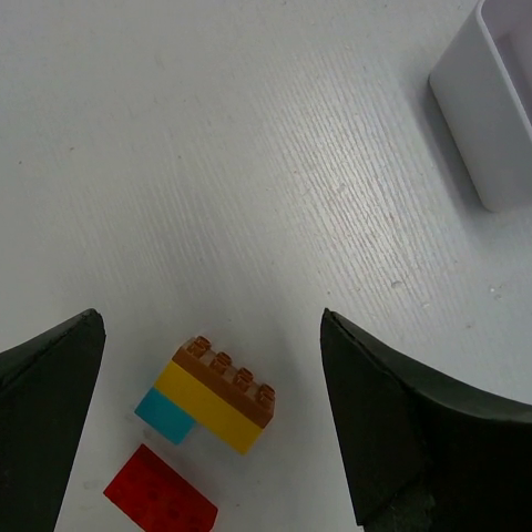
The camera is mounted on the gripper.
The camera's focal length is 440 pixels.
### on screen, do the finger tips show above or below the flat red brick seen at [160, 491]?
above

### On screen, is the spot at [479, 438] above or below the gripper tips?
below

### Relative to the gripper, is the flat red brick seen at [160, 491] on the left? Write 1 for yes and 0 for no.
1

